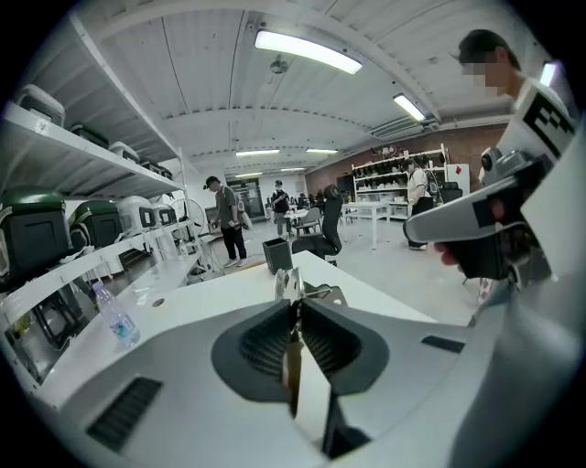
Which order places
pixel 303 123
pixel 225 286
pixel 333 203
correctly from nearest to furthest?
pixel 225 286 < pixel 333 203 < pixel 303 123

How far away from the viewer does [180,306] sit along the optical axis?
0.369 metres

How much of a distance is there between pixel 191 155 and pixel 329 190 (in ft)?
12.935

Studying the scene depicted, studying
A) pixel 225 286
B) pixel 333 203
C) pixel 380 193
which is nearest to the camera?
pixel 225 286

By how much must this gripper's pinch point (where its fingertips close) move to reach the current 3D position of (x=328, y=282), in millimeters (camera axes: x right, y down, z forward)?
(105, 103, 311)

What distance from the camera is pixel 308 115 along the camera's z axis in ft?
7.775

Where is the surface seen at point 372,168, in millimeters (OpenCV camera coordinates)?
(2487, -2065, 3763)

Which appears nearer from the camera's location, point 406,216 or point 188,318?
point 188,318

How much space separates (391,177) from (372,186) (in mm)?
718

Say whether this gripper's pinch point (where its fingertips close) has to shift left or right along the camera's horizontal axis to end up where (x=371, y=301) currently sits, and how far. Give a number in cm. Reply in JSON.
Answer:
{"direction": "right", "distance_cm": 19.4}

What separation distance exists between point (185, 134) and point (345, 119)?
11.652ft

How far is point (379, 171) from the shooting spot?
3.580m

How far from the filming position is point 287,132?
10.013ft

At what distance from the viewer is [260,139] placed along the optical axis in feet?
10.521

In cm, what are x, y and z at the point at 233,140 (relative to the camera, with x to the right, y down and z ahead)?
(-147.0, -235.5, 292.0)

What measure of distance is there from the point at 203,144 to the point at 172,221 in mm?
2728

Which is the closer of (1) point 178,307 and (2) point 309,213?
(1) point 178,307

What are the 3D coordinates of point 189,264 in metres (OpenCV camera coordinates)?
(-0.995, 0.293, 1.133)

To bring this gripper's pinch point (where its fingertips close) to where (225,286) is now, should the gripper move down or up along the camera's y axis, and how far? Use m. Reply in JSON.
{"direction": "down", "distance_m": 0.146}

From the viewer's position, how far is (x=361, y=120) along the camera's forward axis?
8.684ft

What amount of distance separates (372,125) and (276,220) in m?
3.736

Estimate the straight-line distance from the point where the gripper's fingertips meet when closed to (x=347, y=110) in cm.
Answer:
361.6

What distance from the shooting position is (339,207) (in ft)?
4.508

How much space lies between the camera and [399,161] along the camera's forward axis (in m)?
2.944

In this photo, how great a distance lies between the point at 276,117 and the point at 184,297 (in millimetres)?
3022

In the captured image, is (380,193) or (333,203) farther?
(380,193)

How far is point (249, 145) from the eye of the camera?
3482 millimetres
